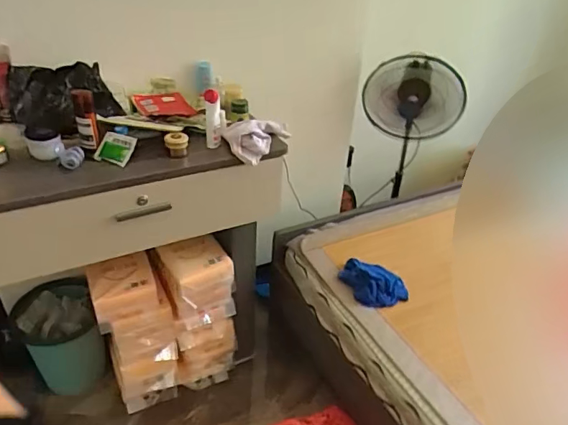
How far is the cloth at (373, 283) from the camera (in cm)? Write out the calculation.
Edges: (343, 265), (406, 301)
Actual size ≈ 19.9 cm
Size in pixels = sqrt((406 - 343)^2 + (301 - 265)^2) = 73 px
Focal length ≈ 470 px
Depth = focal length * actual size / size in pixels = 470 * 19.9 / 73 = 128.1 cm
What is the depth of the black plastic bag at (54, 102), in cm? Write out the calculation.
Edges: (9, 110), (119, 103)
Actual size ≈ 24.3 cm
Size in pixels = sqrt((119 - 9)^2 + (110 - 103)^2) = 110 px
Depth = focal length * actual size / size in pixels = 470 * 24.3 / 110 = 103.8 cm
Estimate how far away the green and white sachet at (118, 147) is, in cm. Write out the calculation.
Edges: (99, 144), (132, 153)
Actual size ≈ 7.3 cm
Size in pixels = sqrt((132 - 99)^2 + (153 - 144)^2) = 34 px
Depth = focal length * actual size / size in pixels = 470 * 7.3 / 34 = 100.9 cm
